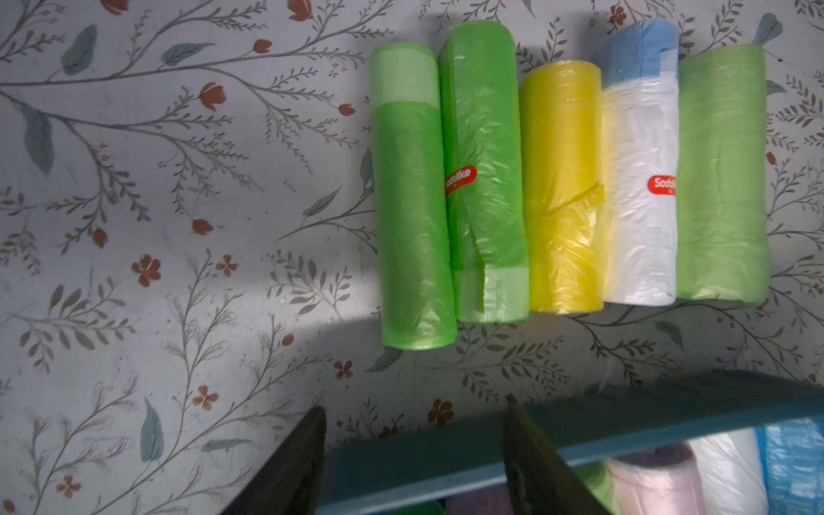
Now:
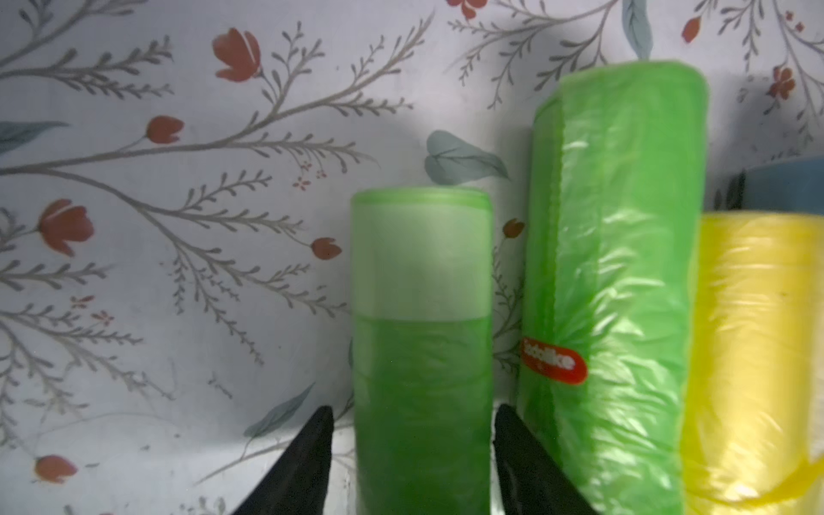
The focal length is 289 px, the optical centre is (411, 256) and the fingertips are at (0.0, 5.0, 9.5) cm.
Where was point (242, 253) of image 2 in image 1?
[302, 111]
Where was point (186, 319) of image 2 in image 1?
[272, 147]
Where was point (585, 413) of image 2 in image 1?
[478, 194]
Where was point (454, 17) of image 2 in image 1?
out of view
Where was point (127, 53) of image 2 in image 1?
[245, 8]
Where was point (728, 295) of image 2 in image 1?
[552, 105]
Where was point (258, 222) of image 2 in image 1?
[310, 95]
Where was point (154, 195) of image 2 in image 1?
[256, 80]
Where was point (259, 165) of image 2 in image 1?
[310, 64]
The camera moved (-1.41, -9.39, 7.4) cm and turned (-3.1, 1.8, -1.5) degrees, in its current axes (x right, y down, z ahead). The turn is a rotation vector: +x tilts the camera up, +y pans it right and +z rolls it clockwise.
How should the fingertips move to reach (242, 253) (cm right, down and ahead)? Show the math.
Same point in image 1: (302, 111)
Lens distortion: small, but non-square pixels can throw off triangulation
Estimated depth ≈ 9.7 cm
Right of the camera = (x − centre x) × depth ÷ focal length = (242 − 411) × 9.7 ÷ 289 = -5.7 cm
Down from the camera = (y − centre y) × depth ÷ focal length = (253 − 256) × 9.7 ÷ 289 = -0.1 cm
From the fingertips = (right, down, depth) − fingertips = (-5.7, -0.1, 9.7) − (0.0, 5.0, 9.5) = (-5.7, -5.1, 0.2) cm
Is that point where the fingertips would close? no
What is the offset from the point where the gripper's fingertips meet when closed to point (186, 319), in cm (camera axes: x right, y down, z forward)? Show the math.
Same point in image 1: (272, 147)
Lens distortion: small
Corrected for the turn = (272, 147) rotated by (3.1, -1.8, 1.5) degrees = (261, 123)
Disparity in y = 123 − 319 = -196 px
Pixels from centre = 123 − 256 = -133 px
Depth = (focal length × move down − pixels from centre × move ahead) ÷ disparity = (289 × (-9.39) − (-133) × 7.4) ÷ (-196) = (-2713.71 − (-984.2)) ÷ (-196) = -1729.51 ÷ (-196) = 8.8 cm
Right of the camera = (x − centre x) × depth ÷ focal length = (186 − 411) × 8.8 ÷ 289 = -6.9 cm
Down from the camera = (y − centre y) × depth ÷ focal length = (319 − 256) × 8.8 ÷ 289 = 1.9 cm
From the fingertips = (right, down, depth) − fingertips = (-6.9, 1.9, 8.8) − (0.0, 5.0, 9.5) = (-6.9, -3.1, -0.7) cm
Is that point where the fingertips would close? no
